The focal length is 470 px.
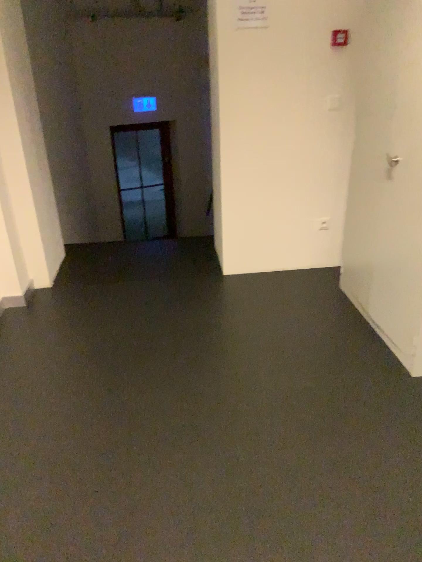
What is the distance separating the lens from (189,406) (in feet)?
6.93

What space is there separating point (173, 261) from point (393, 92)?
79.2 inches

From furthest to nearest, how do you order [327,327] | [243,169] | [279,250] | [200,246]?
[200,246]
[279,250]
[243,169]
[327,327]

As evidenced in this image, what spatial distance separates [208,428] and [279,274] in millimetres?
1606

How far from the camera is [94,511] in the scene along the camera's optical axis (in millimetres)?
1628

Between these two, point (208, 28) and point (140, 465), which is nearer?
point (140, 465)

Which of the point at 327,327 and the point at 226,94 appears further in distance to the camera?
the point at 226,94

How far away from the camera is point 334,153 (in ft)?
10.2

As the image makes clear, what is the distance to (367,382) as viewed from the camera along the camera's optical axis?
87.3 inches

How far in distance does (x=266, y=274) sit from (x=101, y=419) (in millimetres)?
1713

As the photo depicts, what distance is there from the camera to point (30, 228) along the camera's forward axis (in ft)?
9.93

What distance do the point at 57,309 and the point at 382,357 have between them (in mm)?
1949

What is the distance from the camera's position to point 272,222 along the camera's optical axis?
3260mm

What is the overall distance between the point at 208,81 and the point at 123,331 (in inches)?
63.2

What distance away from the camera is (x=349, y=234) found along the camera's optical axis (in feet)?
9.71

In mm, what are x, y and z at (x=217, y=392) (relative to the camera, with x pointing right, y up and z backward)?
(35, -555, -2195)

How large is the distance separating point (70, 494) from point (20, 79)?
236cm

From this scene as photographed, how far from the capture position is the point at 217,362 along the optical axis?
95.0 inches

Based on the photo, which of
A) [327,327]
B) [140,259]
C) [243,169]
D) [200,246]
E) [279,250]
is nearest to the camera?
[327,327]

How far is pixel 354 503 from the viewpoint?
5.34 feet

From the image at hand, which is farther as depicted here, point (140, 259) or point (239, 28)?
point (140, 259)

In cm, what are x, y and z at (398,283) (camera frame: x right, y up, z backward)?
(93, -4, -232)

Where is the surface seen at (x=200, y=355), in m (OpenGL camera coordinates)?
(-0.05, -0.43, -2.47)
